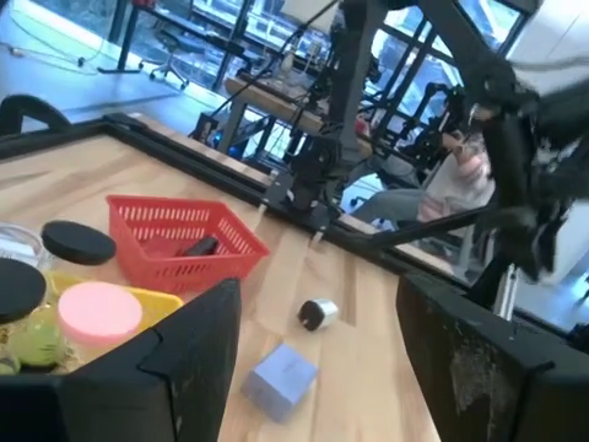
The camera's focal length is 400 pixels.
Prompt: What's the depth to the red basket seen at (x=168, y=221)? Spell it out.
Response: Four hundred sixty-six millimetres.

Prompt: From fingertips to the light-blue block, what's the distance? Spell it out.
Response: Two hundred forty-eight millimetres.

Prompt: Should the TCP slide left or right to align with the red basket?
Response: Left.

